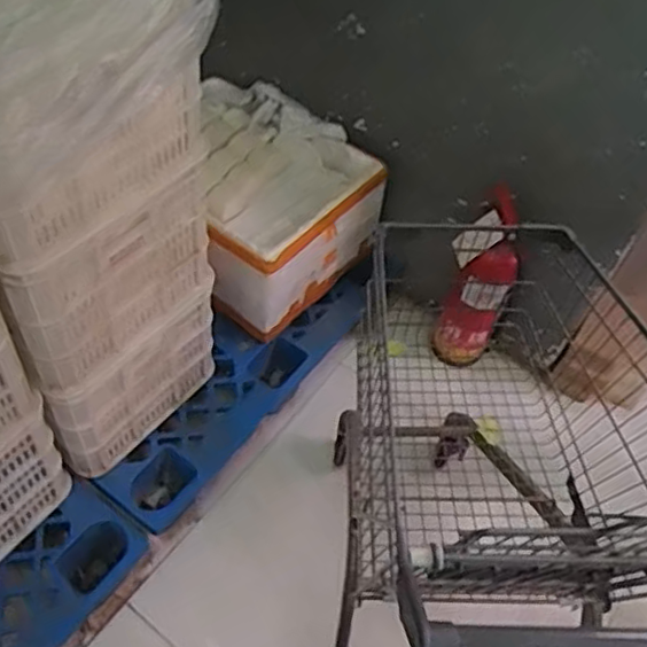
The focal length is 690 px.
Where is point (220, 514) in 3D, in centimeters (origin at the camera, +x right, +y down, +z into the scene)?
(-23.2, 42.6, 150.9)

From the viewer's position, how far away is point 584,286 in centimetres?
176.5

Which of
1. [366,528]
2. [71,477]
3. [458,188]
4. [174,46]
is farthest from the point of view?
[458,188]

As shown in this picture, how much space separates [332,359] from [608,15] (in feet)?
3.149

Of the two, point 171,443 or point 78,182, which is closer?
point 78,182

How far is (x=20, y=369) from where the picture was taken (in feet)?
3.478

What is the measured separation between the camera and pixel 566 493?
1.205 m

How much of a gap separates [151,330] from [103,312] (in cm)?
16.0

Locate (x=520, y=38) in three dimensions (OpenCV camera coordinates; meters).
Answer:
(0.381, -0.564, 1.459)

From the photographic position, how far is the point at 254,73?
176.0 cm

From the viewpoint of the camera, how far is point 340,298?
1802mm

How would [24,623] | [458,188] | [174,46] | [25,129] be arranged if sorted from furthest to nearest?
[458,188] → [24,623] → [174,46] → [25,129]

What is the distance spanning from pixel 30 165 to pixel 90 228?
183 mm

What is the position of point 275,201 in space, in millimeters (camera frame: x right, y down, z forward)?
(-122, -293, 1685)

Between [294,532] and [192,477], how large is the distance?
0.256 metres

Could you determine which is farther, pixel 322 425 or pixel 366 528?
pixel 322 425

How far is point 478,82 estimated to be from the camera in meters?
1.544

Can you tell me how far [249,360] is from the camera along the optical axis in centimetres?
165.6

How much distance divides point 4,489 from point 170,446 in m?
0.404

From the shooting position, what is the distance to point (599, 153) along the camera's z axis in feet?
4.771

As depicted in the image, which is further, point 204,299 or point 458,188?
point 458,188

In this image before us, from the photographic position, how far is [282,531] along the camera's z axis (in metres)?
1.489

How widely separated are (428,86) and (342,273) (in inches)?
18.82
